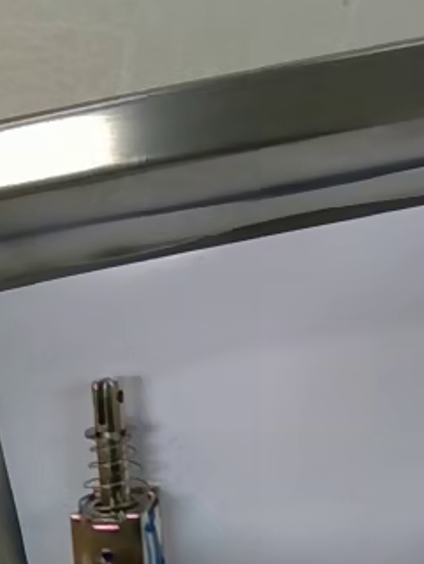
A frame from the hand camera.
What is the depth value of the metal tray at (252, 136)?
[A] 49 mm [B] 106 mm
B
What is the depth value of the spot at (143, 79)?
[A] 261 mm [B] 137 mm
B
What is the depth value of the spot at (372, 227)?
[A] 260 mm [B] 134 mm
B
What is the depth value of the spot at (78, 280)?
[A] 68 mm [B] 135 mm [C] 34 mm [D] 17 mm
B
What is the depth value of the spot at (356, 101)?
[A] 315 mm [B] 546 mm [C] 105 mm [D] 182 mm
C
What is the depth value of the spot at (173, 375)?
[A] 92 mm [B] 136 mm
B
